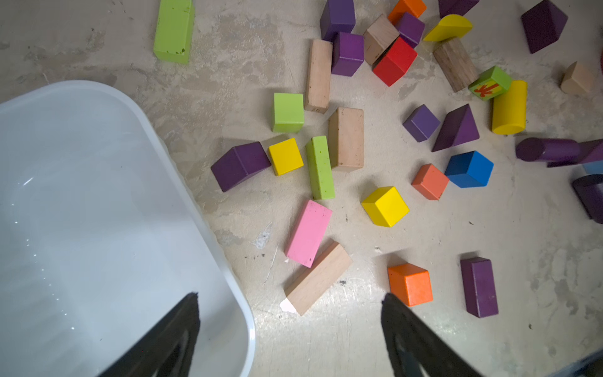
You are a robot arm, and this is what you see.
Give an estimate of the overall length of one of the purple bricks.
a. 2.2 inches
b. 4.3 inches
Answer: a
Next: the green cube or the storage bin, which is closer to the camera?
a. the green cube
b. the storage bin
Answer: b
